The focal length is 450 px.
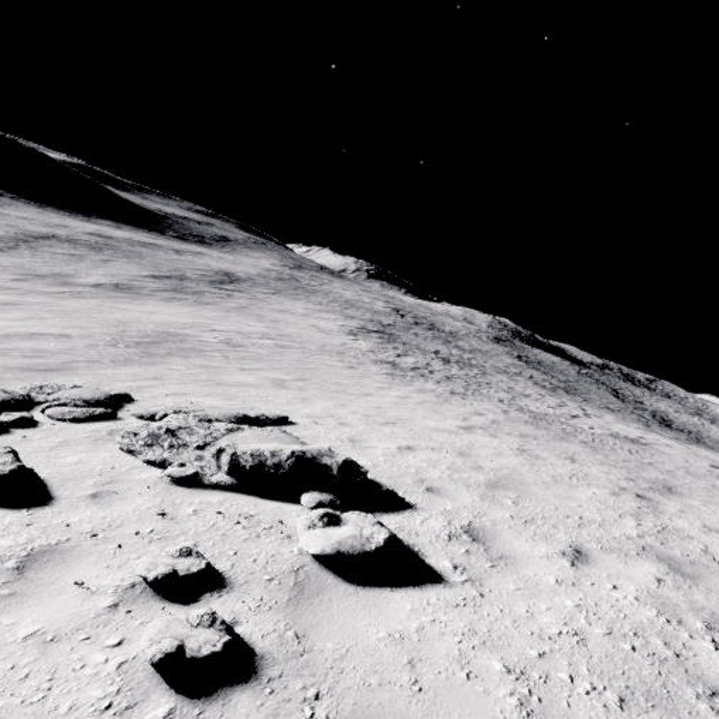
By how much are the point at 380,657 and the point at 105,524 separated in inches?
119

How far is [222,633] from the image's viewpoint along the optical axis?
282 centimetres

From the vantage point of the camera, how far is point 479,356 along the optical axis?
182ft

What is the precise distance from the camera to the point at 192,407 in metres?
10.0

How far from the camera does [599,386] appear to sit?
232 ft

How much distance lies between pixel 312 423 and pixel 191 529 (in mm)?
5598

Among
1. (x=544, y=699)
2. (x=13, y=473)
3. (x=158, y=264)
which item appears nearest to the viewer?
(x=544, y=699)

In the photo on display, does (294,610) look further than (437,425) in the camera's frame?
No

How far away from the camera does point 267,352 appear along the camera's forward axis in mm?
22188

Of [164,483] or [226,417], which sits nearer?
[164,483]

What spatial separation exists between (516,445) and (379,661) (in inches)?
342

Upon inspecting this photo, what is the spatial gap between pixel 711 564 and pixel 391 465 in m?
4.27

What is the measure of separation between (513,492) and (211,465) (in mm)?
4420

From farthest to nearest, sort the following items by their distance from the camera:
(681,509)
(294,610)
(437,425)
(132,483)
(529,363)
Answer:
(529,363) → (437,425) → (681,509) → (132,483) → (294,610)

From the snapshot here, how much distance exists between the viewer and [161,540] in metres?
4.16

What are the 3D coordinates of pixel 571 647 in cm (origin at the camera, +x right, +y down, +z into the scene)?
(156, 213, 322)

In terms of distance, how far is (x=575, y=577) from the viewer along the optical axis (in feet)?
14.0

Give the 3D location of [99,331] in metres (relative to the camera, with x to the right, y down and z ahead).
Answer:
(-11.57, -1.21, 20.30)

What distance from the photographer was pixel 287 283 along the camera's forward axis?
67.5m

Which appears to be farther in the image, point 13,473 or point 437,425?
point 437,425

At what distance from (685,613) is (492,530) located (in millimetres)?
1887

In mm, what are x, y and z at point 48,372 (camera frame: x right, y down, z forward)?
(-8234, 366, 12038)

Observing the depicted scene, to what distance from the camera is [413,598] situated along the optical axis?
3.64 metres
